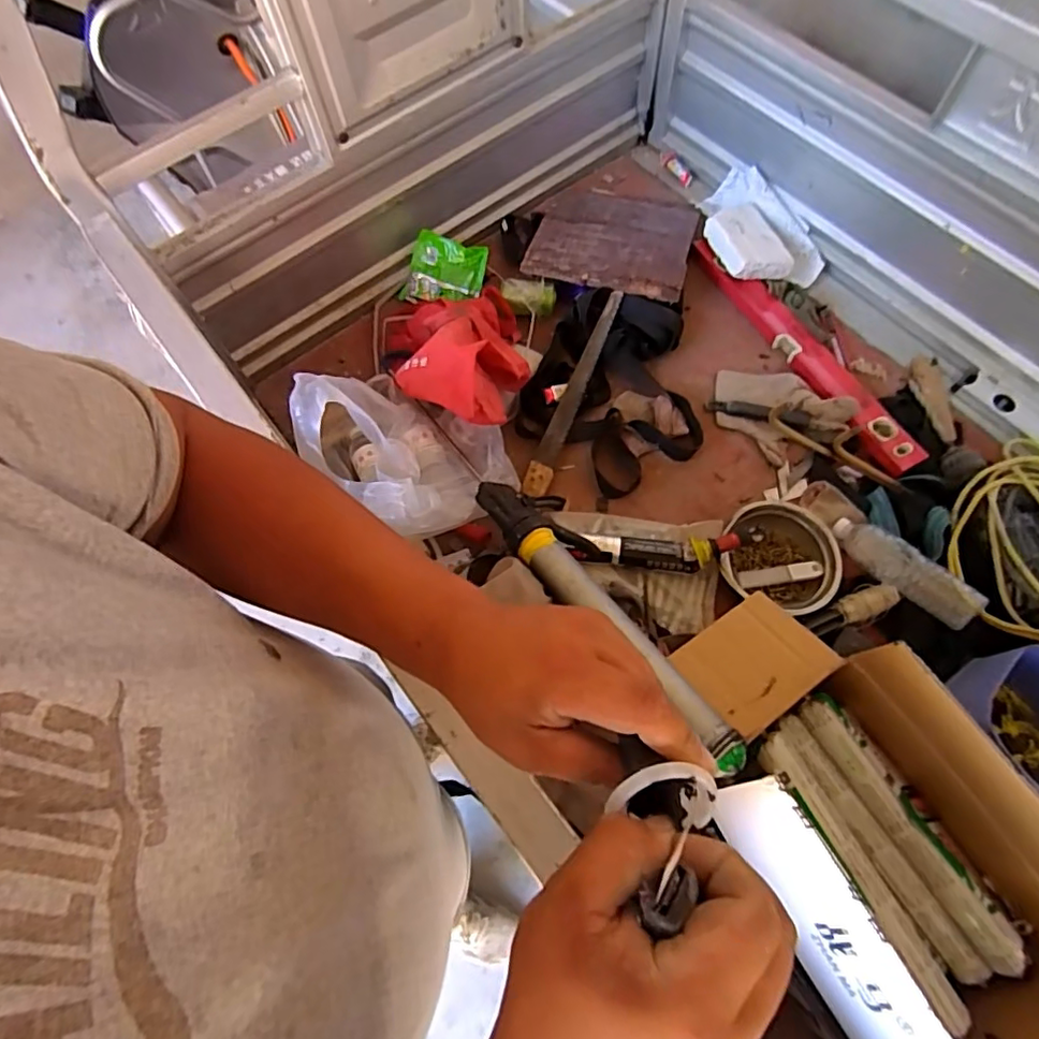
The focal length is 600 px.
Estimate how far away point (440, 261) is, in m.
1.148
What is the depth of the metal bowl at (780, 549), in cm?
94.1
